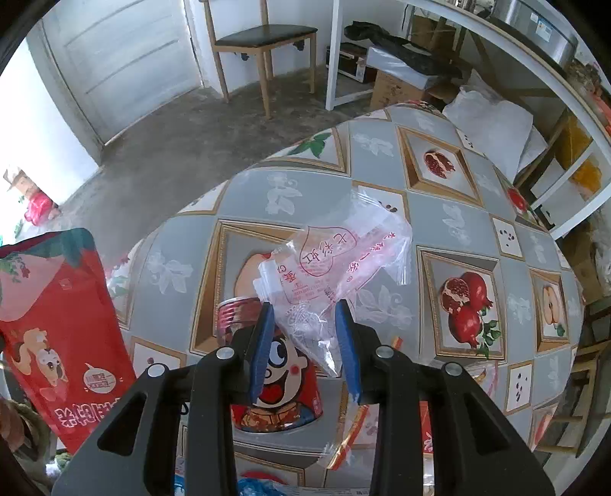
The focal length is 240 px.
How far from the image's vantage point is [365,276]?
12.9 centimetres

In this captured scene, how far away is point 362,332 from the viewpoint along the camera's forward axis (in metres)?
0.09

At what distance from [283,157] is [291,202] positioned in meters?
0.07

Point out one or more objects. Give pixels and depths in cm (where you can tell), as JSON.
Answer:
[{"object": "table", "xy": [439, 224], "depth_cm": 24.3}, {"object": "red can", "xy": [275, 385], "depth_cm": 12.6}, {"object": "red snack pouch", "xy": [57, 324]}, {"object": "clear plastic bag", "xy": [335, 263]}]

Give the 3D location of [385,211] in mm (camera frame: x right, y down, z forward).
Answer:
(58, -28, 154)

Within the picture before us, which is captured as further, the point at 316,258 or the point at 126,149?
the point at 126,149

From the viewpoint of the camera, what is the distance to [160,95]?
1075 mm

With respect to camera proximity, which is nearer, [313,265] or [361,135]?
[313,265]

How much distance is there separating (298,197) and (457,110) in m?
0.98

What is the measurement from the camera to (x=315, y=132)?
0.98 meters

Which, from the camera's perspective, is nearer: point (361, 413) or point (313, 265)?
point (313, 265)

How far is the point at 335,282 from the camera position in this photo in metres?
0.13

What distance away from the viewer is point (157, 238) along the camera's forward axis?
0.23 metres

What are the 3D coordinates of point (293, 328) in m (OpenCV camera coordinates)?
(-0.005, 0.042, 0.125)

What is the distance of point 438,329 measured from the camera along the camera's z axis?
0.20 metres

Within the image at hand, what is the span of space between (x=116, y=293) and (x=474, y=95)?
1.23 metres

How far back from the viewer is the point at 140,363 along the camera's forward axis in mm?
171

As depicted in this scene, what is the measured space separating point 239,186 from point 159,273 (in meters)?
0.13
